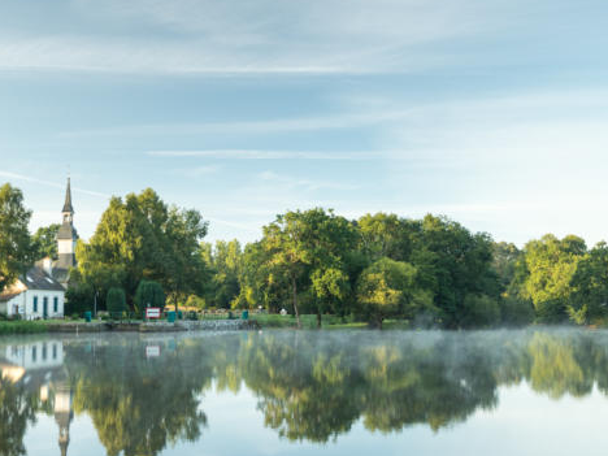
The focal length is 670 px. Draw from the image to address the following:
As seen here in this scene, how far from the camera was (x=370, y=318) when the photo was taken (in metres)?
75.3

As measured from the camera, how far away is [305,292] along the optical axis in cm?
6975

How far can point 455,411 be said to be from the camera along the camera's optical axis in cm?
1210

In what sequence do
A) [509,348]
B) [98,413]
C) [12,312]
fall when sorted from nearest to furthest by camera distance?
1. [98,413]
2. [509,348]
3. [12,312]

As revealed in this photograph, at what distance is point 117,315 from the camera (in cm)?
6590

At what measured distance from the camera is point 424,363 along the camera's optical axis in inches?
909

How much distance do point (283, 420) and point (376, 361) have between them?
12609mm

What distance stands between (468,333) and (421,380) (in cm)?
4943

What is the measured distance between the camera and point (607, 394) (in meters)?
15.3

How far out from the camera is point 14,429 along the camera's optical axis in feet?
32.7

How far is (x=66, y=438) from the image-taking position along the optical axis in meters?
9.34

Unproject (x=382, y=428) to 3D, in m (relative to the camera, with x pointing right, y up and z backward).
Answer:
(1.19, -3.03, -10.35)

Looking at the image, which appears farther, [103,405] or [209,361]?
[209,361]

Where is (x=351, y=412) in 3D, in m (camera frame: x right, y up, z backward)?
(0.81, -3.19, -11.78)

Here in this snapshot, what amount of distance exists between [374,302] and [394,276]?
4.48 m

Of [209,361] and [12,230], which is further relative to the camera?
[12,230]

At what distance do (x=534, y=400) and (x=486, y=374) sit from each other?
5.27 meters

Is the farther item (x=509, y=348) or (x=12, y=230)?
(x=12, y=230)

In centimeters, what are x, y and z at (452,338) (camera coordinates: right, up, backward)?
(1066, -793, -4916)

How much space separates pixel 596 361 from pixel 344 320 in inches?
2049

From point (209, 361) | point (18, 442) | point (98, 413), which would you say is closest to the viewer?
point (18, 442)

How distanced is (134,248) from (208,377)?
185 ft

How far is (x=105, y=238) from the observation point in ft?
237
